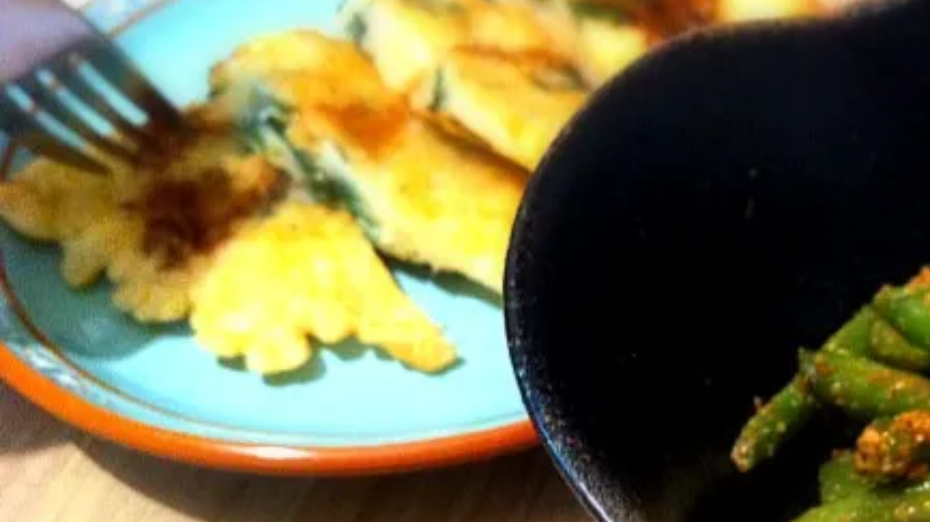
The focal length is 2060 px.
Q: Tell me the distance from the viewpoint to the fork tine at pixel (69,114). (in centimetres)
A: It's 41.9cm away.
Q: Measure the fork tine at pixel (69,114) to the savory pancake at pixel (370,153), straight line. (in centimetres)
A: The distance is about 6.3cm.
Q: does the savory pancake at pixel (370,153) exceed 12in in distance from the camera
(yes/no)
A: yes
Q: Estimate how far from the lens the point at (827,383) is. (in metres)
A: It's roughly 0.350m from the lens.
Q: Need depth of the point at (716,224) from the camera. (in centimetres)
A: I'd estimate 36.1cm.
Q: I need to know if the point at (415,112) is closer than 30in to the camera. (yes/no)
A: yes
